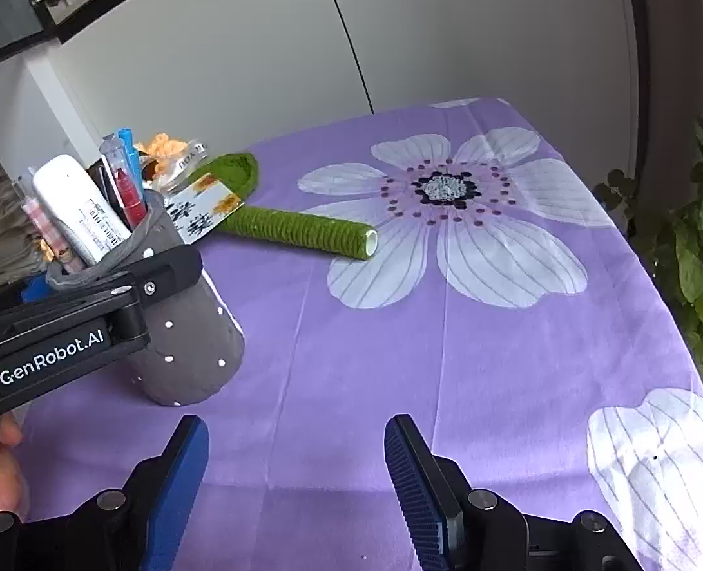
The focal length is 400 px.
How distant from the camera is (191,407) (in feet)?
0.638

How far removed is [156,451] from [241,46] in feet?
2.071

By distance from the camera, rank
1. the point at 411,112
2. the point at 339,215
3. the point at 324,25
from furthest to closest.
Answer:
the point at 324,25
the point at 411,112
the point at 339,215

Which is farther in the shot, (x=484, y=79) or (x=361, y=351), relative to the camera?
(x=484, y=79)

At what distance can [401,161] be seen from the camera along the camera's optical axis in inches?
13.42

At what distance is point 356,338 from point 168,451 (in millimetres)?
127

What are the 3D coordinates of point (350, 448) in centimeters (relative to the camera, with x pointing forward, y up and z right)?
(15.8, -6.8, 0.1)

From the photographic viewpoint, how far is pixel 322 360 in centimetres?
19.9

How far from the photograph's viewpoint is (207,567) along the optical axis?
0.126 m

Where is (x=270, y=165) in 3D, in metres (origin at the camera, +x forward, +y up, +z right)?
(0.412, 0.132, -0.084)

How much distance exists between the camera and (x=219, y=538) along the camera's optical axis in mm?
136

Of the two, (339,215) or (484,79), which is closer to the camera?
(339,215)

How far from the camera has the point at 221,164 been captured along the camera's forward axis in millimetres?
383

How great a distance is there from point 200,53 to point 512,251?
61.8 cm

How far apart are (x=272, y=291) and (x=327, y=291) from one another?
1.49 inches

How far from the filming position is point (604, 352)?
6.23 inches

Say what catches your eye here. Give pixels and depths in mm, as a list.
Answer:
- purple flowered tablecloth [430, 394]: 169 mm

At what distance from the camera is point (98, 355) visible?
10.2 cm
